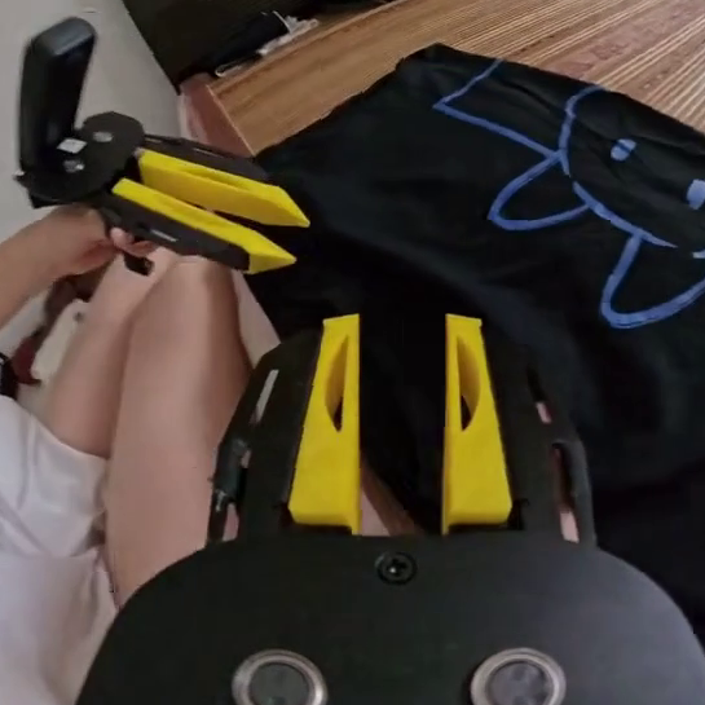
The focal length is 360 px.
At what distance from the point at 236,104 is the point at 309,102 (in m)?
0.263

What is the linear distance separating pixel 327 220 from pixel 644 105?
45.9cm

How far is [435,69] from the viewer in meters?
0.493

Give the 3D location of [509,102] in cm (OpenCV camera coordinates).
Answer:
(21.6, -34.5, 39.7)

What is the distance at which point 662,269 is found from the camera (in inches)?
9.68

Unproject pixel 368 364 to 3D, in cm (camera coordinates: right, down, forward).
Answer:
(1.3, 1.0, 31.8)

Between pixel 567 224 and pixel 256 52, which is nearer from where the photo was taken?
pixel 567 224

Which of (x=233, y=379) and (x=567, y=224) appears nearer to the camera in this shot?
(x=567, y=224)

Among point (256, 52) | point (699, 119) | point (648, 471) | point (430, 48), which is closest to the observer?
point (648, 471)

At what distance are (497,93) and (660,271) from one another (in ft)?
1.189

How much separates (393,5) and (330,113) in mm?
658

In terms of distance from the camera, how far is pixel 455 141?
398mm

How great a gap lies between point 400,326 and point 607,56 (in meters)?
0.605

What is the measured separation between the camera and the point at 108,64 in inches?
40.81

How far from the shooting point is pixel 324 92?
1.935ft

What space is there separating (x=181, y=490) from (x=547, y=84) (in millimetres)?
713

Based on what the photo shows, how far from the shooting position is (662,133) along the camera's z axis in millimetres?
284

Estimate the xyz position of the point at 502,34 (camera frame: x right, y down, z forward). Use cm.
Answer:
(28.8, -62.6, 49.8)

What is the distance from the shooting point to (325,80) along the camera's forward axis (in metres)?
0.616

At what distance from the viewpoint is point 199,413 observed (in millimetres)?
398

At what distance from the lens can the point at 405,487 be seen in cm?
27.8

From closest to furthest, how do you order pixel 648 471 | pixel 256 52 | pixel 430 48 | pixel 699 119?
pixel 648 471 < pixel 699 119 < pixel 430 48 < pixel 256 52

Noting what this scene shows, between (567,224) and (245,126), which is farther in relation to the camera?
(245,126)
